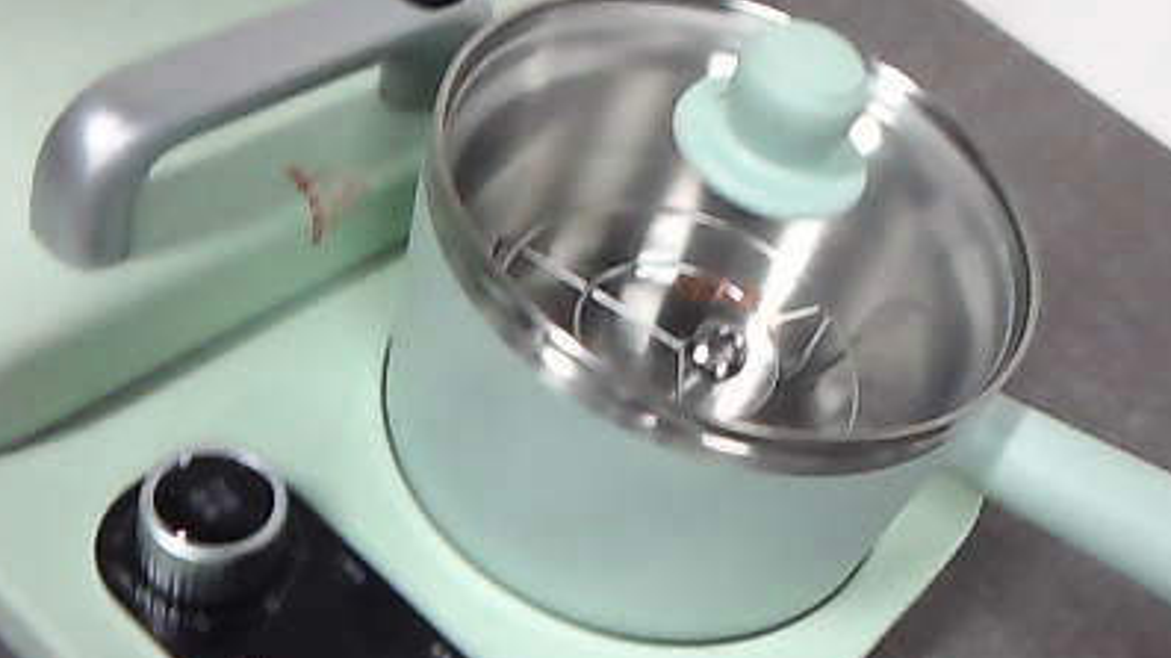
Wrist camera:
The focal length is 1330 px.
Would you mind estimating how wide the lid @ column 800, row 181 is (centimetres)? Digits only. 10.2
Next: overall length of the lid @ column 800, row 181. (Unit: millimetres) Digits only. 153
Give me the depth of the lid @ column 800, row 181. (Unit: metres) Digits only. 0.309
